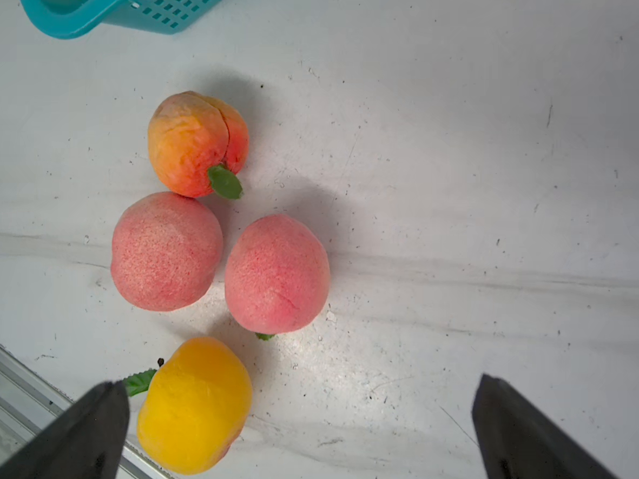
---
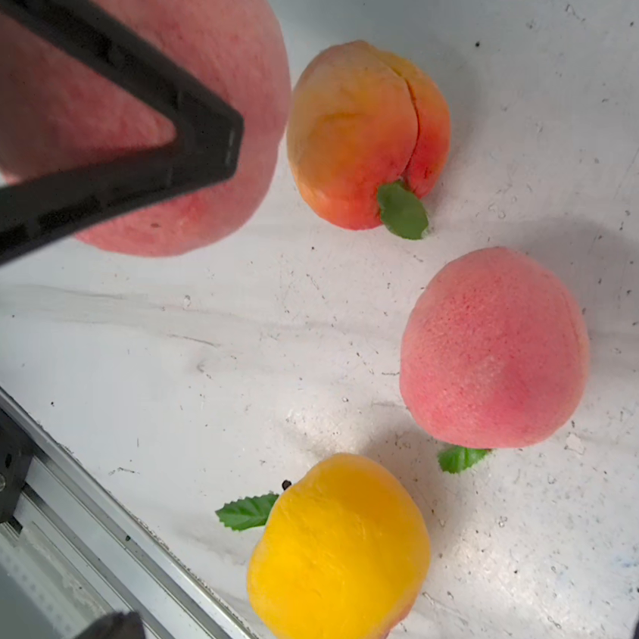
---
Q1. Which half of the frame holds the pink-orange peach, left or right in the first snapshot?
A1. left

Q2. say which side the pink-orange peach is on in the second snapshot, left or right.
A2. right

